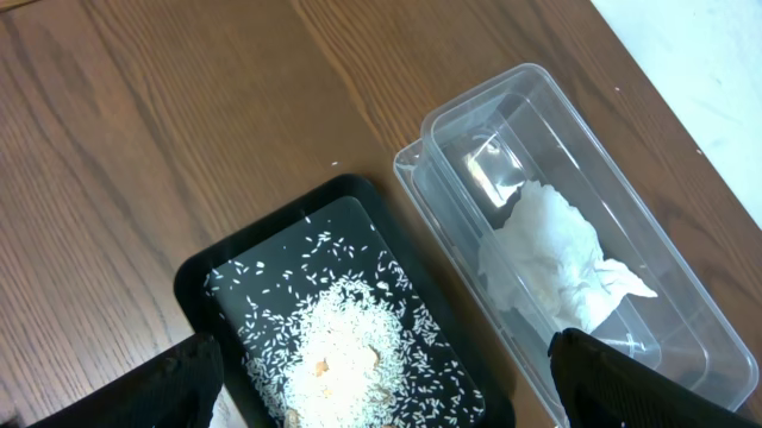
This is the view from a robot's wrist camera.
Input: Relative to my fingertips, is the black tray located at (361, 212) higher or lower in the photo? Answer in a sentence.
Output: In the photo, the black tray located at (361, 212) appears higher than the fingertips.
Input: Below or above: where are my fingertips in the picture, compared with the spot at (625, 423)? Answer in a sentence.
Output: The fingertips appear above the spot at (625, 423) in the picture.
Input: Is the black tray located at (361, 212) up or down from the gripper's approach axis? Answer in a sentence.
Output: For pointing at the black tray located at (361, 212), the required vertical shift in gripper coordinates is down.
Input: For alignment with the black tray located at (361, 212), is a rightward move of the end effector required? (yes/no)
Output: no
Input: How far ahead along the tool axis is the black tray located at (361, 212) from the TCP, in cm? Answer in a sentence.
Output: The black tray located at (361, 212) lies ahead of the gripper tips, along the gripper axis, by 28.0 centimetres.
